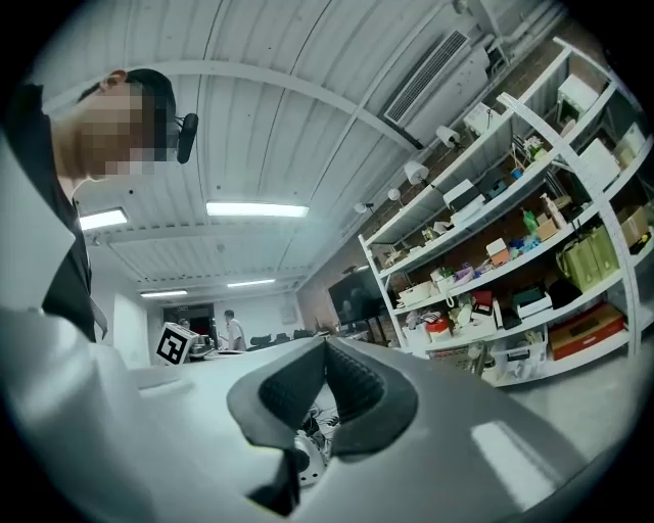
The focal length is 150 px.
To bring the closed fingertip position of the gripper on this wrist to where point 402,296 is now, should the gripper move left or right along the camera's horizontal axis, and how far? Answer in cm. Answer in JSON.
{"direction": "right", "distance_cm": 72.8}

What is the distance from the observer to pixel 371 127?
1413 mm

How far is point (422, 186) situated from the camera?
169.1 centimetres

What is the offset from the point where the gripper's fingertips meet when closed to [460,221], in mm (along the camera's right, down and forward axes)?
(992, -351, 807)

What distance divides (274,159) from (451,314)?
2397 mm

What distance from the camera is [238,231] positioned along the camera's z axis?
2.149 meters

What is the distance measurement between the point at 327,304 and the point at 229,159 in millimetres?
3565

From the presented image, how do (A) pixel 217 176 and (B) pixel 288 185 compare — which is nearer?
(A) pixel 217 176

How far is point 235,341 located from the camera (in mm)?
2067

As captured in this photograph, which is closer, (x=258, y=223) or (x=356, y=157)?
(x=356, y=157)

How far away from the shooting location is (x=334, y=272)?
354.6 centimetres

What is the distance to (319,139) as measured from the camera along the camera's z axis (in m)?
1.428

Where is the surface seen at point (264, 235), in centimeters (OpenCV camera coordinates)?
(-99.5, -41.2, 233.6)

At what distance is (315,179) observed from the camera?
1929 mm

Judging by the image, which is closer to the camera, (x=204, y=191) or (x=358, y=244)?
(x=204, y=191)

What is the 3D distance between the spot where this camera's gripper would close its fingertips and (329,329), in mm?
4156

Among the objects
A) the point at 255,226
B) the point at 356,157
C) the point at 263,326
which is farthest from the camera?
the point at 263,326

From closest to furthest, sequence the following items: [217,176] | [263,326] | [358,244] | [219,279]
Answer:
[217,176]
[358,244]
[219,279]
[263,326]

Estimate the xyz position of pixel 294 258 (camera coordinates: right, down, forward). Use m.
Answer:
(-0.837, -0.064, 3.982)

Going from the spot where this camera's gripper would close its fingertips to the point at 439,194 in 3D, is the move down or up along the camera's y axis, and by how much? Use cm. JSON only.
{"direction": "up", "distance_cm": 68.7}

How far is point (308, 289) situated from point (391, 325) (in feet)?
9.767

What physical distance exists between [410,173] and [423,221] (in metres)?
0.698

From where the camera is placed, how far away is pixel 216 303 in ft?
13.778

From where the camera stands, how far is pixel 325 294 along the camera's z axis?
12.946 ft

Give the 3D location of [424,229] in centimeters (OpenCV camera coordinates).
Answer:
(120.4, -39.6, 170.2)

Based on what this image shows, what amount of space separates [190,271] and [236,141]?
305.5cm

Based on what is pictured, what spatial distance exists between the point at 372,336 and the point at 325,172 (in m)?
2.431
